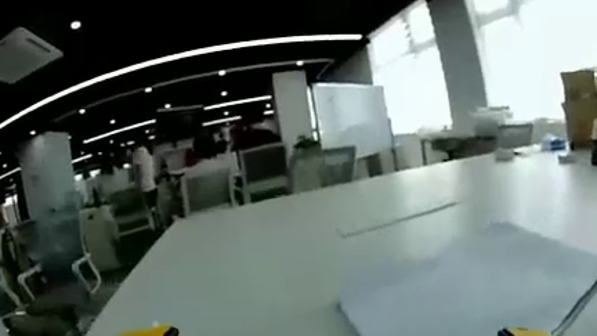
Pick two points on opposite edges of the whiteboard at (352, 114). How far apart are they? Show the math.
True span ~ 58.6 cm
Endpoints: (349, 83), (357, 155)
Span in the image = sqrt((357 - 349)**2 + (155 - 83)**2) = 72 px
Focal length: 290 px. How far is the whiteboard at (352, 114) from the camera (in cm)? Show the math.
Distance from the camera = focal length * true span / span in the image = 290 * 58.6 / 72 = 236.0 cm
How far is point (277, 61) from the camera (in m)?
4.963
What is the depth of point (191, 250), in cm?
59.4
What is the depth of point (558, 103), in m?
1.884
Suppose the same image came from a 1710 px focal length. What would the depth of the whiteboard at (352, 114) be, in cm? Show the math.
Distance from the camera = focal length * true span / span in the image = 1710 * 58.6 / 72 = 1391.8 cm
